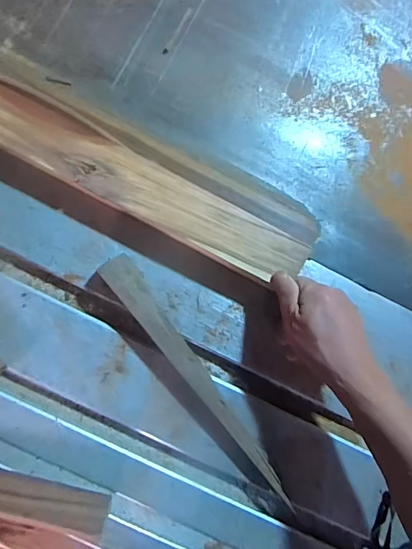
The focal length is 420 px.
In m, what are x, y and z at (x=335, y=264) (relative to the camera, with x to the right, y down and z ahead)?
(0.147, -0.012, 0.480)

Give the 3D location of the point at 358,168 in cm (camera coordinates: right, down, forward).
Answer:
(17.6, -12.3, 48.9)

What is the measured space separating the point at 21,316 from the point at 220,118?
0.304 m

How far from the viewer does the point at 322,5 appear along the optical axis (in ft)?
1.628

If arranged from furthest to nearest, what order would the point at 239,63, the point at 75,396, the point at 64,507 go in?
1. the point at 239,63
2. the point at 75,396
3. the point at 64,507

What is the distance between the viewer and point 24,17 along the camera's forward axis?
1.514 feet

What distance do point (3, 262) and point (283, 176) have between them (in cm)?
32.3

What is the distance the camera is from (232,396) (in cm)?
45.0

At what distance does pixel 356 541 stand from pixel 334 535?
2.4 cm

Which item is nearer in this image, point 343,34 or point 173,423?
point 173,423

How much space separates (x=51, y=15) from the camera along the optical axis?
0.464m

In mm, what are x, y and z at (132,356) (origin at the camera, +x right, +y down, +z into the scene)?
(-78, 87, 451)

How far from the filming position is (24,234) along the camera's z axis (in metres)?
0.444

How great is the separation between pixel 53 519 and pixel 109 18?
52.0cm

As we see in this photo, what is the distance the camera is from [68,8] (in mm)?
468

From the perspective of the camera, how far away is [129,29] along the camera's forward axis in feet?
1.547

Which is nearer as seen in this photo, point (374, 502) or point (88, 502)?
point (88, 502)

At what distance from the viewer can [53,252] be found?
447 millimetres

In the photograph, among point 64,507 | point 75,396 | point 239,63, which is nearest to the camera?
point 64,507

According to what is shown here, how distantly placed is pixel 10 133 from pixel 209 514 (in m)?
0.440

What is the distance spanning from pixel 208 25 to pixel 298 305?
33.5cm

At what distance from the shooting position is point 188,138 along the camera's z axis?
469 mm

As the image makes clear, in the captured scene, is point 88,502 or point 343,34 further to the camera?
point 343,34
